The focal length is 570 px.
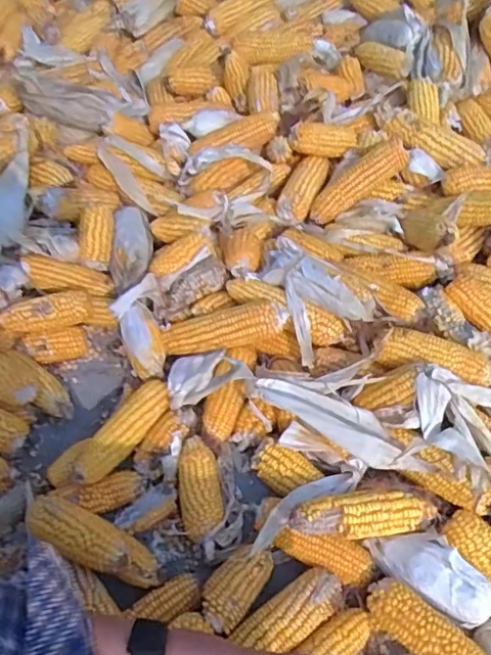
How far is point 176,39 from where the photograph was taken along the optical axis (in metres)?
1.198

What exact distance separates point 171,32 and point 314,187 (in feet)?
1.807

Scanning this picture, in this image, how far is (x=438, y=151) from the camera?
91.8 centimetres

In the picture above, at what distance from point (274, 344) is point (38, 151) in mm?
501

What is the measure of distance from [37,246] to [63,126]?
30.1 cm

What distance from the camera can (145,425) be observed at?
2.213ft

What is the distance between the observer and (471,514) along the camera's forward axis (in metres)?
0.592

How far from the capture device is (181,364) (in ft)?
2.374

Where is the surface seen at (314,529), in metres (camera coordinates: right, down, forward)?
(0.070, 0.205, 0.559)

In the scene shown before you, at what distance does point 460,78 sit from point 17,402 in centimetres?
89.9

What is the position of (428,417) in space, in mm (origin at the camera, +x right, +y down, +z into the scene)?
(205, 103, 634)

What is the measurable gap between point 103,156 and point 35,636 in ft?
2.541

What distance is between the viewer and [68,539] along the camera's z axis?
1.833 feet

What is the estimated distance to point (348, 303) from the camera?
695mm

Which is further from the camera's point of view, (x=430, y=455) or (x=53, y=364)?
(x=53, y=364)

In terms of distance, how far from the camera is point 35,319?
748mm

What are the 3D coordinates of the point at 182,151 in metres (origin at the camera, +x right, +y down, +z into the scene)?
(-0.097, -0.269, 0.918)

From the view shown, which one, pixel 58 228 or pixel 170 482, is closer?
pixel 170 482

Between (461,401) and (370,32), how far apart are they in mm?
844

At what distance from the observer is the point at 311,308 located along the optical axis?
723 millimetres

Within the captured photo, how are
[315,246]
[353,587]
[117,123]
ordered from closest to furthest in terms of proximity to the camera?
[353,587], [315,246], [117,123]

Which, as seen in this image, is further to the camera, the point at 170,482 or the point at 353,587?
the point at 170,482

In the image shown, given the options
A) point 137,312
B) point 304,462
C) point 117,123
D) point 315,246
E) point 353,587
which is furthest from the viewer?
point 117,123
